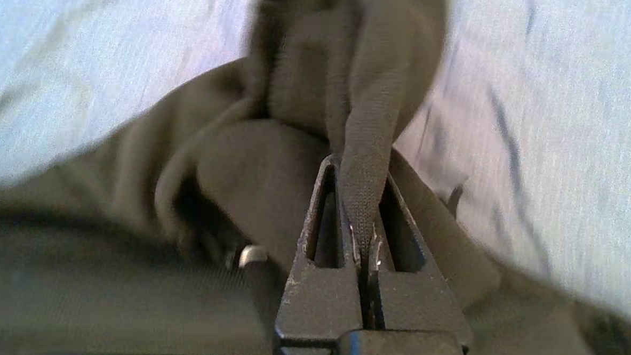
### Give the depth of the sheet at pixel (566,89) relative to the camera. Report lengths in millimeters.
~269 millimeters

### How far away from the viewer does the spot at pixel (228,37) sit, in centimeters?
~26.5 centimeters

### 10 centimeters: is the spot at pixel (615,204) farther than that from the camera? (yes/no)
Yes

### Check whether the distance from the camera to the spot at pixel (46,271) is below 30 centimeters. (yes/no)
Yes

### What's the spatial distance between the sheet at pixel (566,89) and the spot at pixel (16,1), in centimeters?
~44.4 centimeters

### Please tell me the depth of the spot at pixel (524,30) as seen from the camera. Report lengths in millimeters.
~285 millimeters

